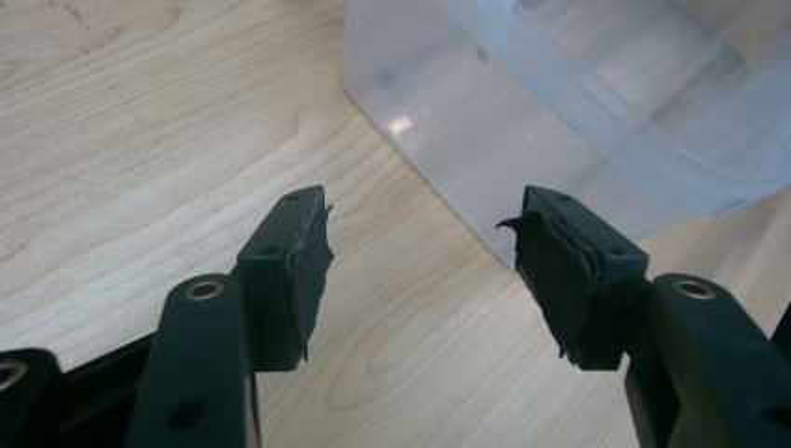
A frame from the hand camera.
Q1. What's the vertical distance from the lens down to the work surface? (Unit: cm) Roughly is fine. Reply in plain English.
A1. The camera is 18 cm above the work surface.

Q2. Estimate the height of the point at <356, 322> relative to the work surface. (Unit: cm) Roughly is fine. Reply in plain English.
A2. Measured up from the work surface, the point at <356, 322> is at 0 cm.

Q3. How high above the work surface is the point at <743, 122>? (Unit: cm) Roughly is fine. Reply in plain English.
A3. Relative to the work surface, the height of the point at <743, 122> is 7 cm.

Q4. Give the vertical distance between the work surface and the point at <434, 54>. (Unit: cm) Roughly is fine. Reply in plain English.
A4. Measured up from the work surface, the point at <434, 54> is at 7 cm.

